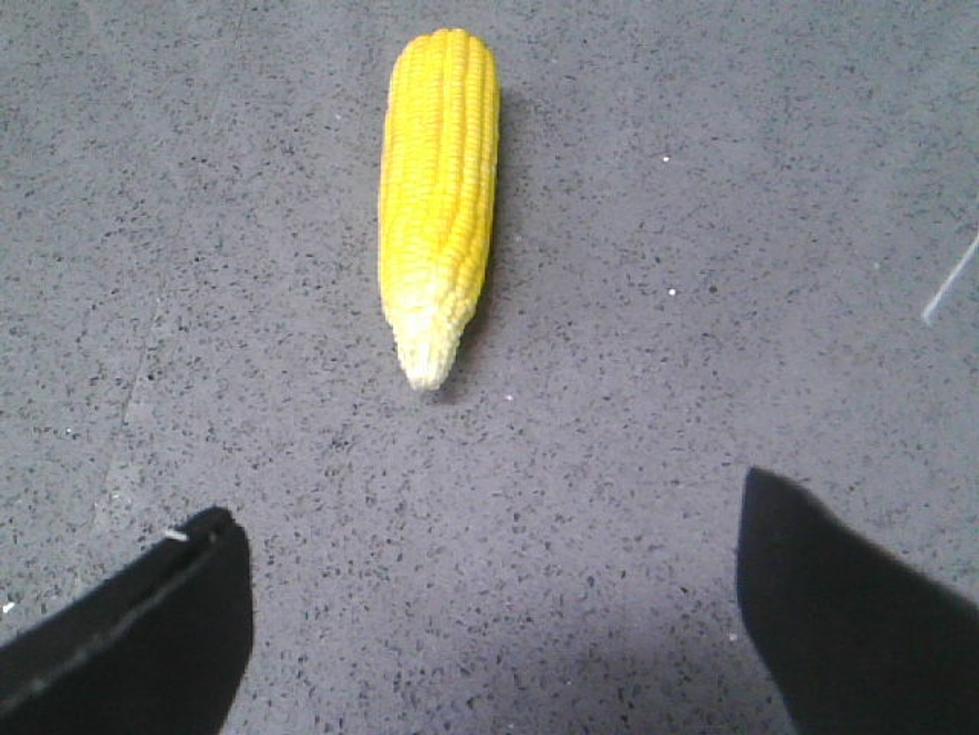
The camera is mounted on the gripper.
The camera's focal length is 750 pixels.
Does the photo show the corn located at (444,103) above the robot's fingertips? yes
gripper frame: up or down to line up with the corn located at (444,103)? up
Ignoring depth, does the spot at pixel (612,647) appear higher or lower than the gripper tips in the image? lower
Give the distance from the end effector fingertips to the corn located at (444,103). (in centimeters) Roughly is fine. 25
